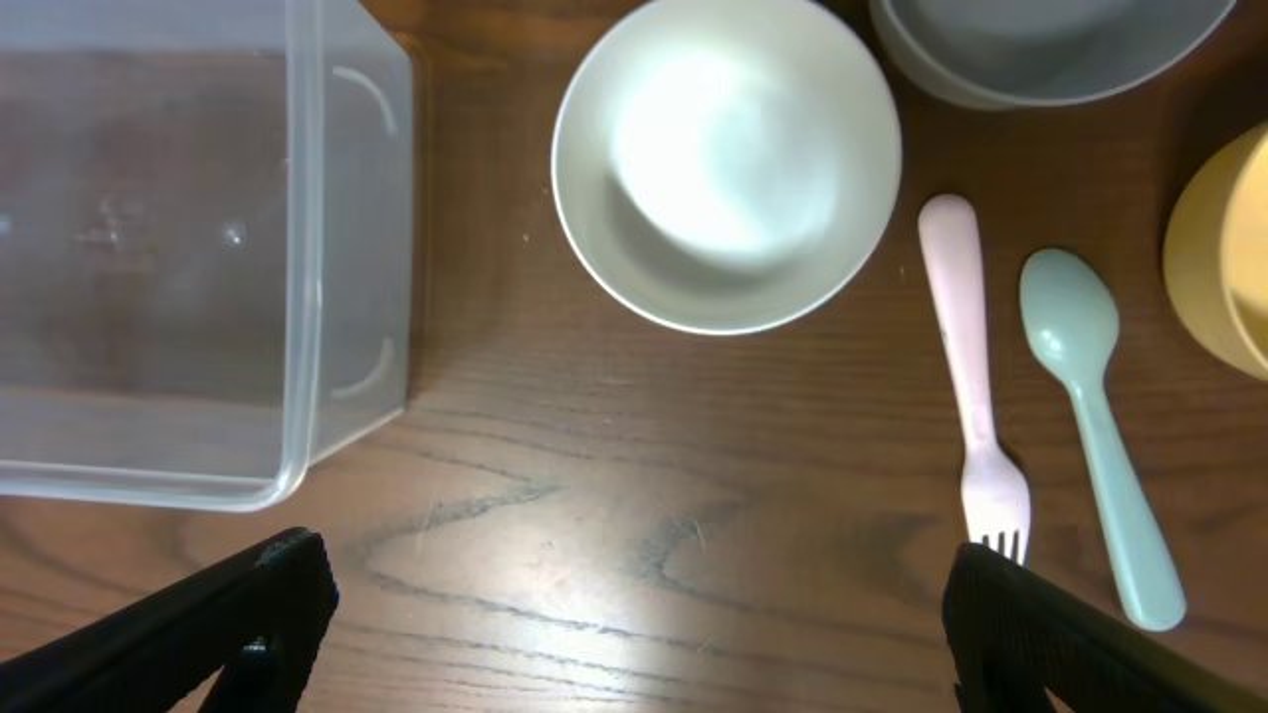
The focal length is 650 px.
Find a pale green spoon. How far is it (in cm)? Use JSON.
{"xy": [1066, 300], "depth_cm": 24.7}
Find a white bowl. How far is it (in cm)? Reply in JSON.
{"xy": [728, 157], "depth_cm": 26.2}
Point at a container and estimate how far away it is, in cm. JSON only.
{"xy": [209, 117], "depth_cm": 28.5}
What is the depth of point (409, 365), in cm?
28.8
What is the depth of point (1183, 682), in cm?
5.9
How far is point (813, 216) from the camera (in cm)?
25.8
